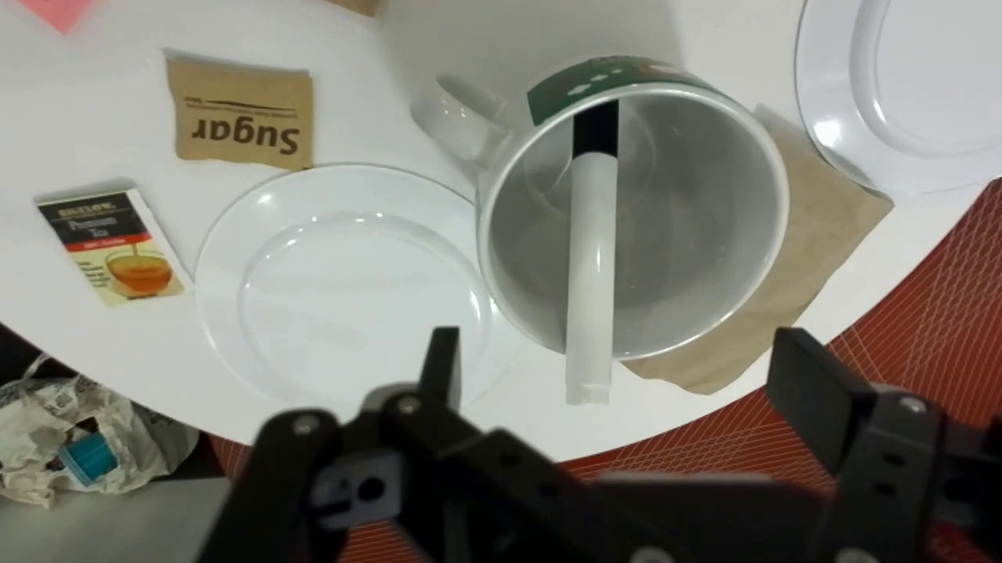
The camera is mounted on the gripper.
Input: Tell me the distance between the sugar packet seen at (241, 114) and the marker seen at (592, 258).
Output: About 0.170 metres
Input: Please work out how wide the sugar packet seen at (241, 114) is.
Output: About 0.059 metres
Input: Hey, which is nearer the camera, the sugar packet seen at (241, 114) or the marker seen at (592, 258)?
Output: The marker
